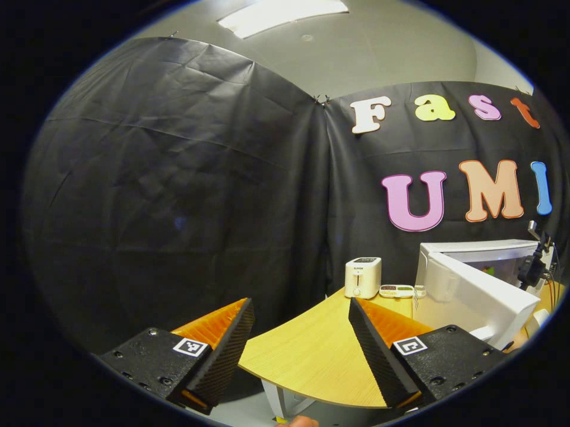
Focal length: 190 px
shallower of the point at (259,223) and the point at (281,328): point at (281,328)
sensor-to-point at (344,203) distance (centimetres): 96.0
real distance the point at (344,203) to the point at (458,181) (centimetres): 60.5
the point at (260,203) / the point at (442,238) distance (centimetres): 78.3
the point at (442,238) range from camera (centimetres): 61.1
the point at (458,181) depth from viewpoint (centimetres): 56.3
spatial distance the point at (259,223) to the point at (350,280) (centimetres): 42.4
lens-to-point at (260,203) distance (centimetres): 66.8
